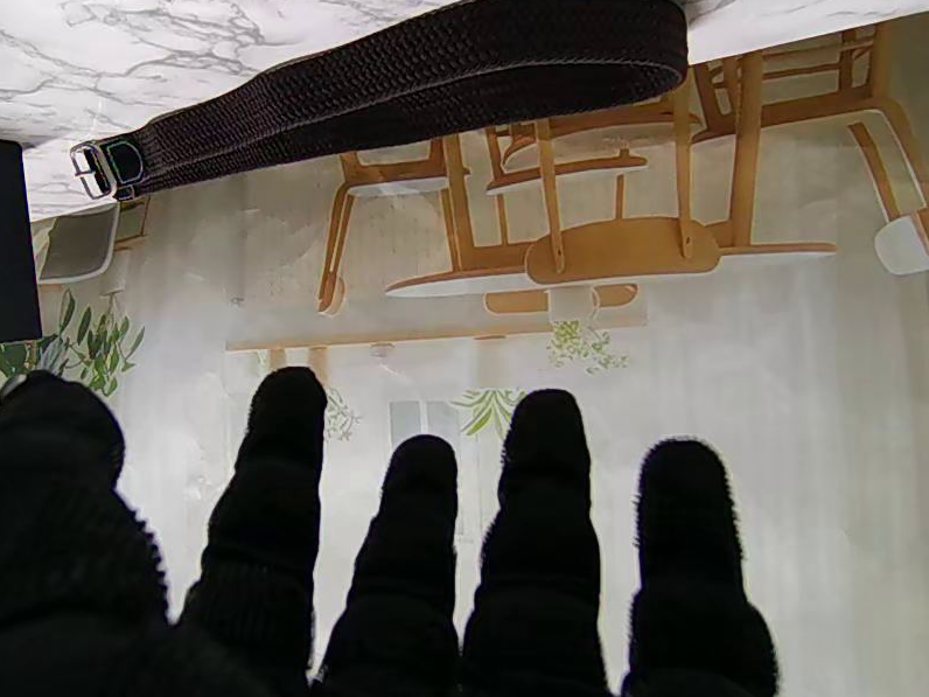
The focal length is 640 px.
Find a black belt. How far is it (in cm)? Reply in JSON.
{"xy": [535, 53], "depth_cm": 28.9}
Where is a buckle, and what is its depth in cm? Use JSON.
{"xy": [104, 158], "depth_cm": 47.6}
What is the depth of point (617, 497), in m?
0.62
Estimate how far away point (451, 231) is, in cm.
69.5
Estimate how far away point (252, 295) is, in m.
0.80
